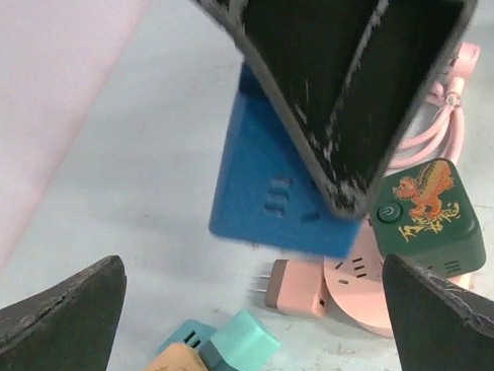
Trimming the picture strip by strip from its top, does the plug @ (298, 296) survive longer than the blue cube socket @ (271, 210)?
=> yes
With a depth crop keeping only points closer than some threshold, which of the plug or the blue cube socket could be kept while the other is removed?
=> the blue cube socket
Discarding the one that sits higher in the picture, which of the blue cube socket or the plug is kept?
=> the plug
